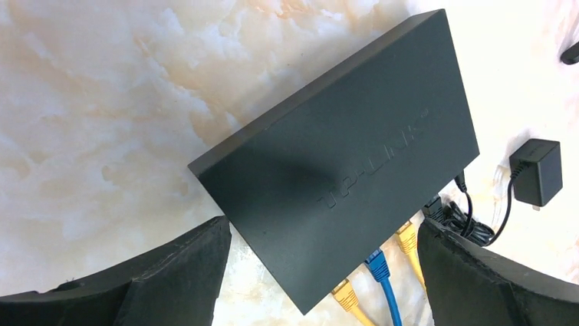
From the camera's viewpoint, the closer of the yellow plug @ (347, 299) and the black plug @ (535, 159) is the yellow plug.
